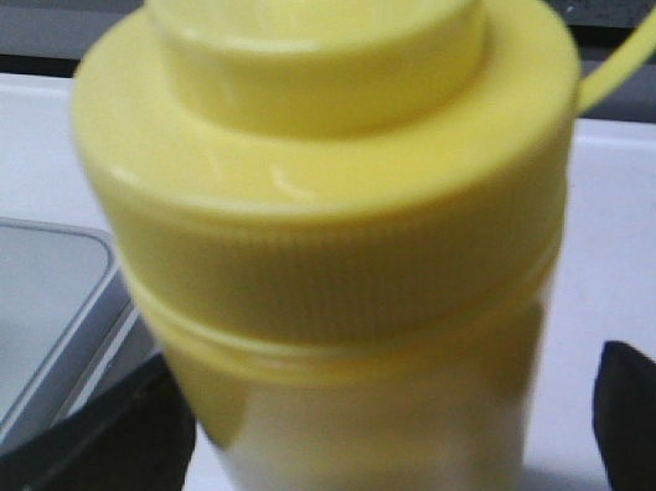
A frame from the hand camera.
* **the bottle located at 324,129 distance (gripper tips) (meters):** 0.071
